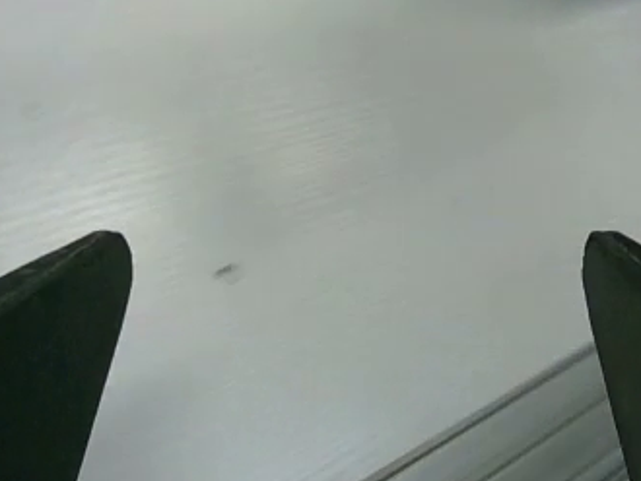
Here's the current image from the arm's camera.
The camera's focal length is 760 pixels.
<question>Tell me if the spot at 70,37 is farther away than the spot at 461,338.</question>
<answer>no</answer>
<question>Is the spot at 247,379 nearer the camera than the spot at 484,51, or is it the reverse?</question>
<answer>spot at 247,379</answer>
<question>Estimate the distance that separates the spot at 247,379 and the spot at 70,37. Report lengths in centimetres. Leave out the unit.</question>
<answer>16.9</answer>
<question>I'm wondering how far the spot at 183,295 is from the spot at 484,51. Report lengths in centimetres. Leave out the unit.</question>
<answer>22.6</answer>
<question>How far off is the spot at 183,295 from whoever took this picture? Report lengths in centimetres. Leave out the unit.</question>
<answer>34.3</answer>
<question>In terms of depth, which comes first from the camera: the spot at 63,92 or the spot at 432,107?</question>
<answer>spot at 63,92</answer>
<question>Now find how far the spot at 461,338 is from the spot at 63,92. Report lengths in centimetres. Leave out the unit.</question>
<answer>23.0</answer>
